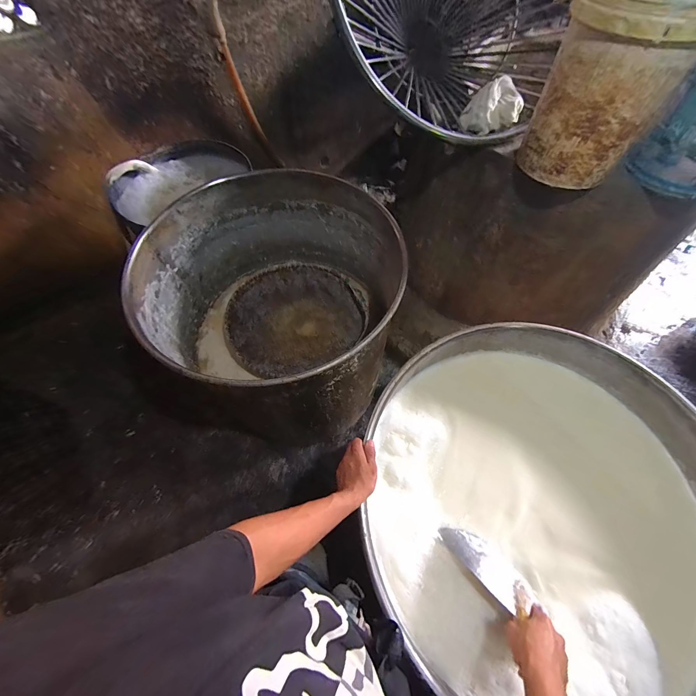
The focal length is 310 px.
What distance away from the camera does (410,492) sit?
695 millimetres

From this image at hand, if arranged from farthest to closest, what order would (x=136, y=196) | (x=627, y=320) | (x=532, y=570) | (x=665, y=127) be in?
(x=627, y=320)
(x=136, y=196)
(x=665, y=127)
(x=532, y=570)

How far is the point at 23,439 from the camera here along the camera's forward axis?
3.665 feet

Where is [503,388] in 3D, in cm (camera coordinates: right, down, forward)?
(44.2, 11.5, 88.1)

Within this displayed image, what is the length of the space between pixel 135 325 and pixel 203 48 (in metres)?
1.56

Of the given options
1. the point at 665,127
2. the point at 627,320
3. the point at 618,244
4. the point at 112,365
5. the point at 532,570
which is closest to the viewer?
the point at 532,570

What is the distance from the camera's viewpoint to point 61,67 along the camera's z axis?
4.647 feet

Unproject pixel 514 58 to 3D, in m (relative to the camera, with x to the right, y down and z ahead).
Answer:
(0.768, -1.334, 1.426)

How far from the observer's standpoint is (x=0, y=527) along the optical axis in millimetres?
872

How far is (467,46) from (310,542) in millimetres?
1851

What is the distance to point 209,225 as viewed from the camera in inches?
44.29

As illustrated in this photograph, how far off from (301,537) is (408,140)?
8.184 feet

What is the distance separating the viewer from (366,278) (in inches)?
53.42

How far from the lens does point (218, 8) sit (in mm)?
1385

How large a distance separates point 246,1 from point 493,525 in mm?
2293

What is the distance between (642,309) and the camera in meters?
1.80

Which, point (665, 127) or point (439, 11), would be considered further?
point (439, 11)

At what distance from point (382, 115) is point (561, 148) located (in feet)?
5.56

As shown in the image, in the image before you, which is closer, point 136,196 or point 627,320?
point 136,196

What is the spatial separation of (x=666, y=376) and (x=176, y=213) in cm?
233.5

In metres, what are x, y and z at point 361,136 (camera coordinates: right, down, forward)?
(0.094, -1.485, 2.170)

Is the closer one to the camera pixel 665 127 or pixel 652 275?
pixel 665 127

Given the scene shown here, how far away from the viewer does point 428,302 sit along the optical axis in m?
1.62
